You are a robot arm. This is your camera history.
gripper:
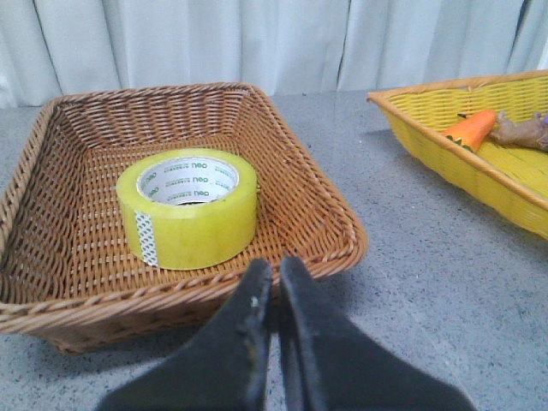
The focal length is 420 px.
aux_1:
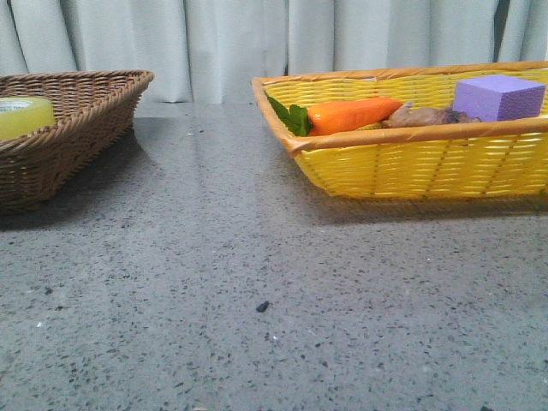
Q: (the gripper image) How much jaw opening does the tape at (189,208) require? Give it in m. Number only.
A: 0.103
